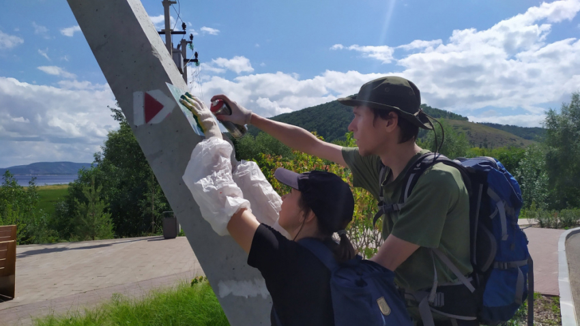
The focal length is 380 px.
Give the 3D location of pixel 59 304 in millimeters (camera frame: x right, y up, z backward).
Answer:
(-3575, -2191, -5902)

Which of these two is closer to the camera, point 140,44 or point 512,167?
point 140,44

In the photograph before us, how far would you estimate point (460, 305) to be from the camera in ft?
4.98

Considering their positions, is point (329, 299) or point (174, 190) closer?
point (329, 299)

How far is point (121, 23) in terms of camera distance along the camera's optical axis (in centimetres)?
228

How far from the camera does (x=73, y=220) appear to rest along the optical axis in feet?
52.5

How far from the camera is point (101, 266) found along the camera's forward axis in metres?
9.04

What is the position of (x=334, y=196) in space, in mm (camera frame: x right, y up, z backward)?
(163, -125, -1410)

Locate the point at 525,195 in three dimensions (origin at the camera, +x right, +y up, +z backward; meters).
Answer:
(20.13, -2.77, -32.56)

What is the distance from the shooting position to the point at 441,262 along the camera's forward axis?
1.48m

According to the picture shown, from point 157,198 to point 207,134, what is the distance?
20.3 m

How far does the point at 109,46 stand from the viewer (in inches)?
90.3

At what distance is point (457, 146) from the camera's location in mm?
49000

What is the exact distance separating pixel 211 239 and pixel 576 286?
24.1 ft

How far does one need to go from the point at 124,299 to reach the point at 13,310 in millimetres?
2370

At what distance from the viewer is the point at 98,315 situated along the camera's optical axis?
413 cm

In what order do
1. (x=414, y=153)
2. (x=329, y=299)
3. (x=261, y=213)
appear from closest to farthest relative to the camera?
1. (x=329, y=299)
2. (x=414, y=153)
3. (x=261, y=213)

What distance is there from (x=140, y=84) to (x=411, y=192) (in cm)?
170

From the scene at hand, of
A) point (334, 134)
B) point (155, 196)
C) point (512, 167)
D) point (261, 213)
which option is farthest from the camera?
point (334, 134)

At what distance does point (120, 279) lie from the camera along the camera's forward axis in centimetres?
764

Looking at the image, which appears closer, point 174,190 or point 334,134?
point 174,190

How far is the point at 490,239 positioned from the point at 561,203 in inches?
1306

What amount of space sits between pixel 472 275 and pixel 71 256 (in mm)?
11525
